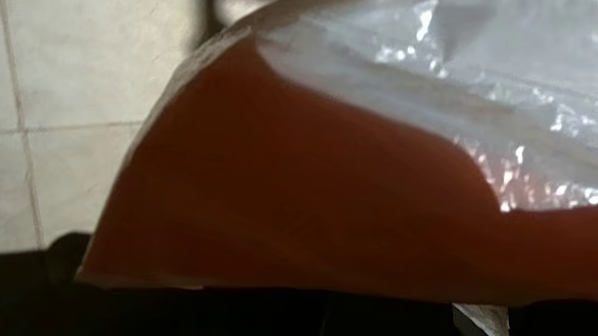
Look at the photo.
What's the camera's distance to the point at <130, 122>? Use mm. Close to 449 millimetres.
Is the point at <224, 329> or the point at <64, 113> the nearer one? The point at <64, 113>, by the look of it.
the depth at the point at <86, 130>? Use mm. Roughly 443 millimetres.
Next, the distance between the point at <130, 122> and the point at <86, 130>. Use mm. About 28 millimetres.
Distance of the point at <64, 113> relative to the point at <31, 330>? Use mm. My estimate is 235 millimetres.
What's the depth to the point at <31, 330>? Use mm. The depth is 568 millimetres.
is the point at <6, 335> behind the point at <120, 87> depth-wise yes
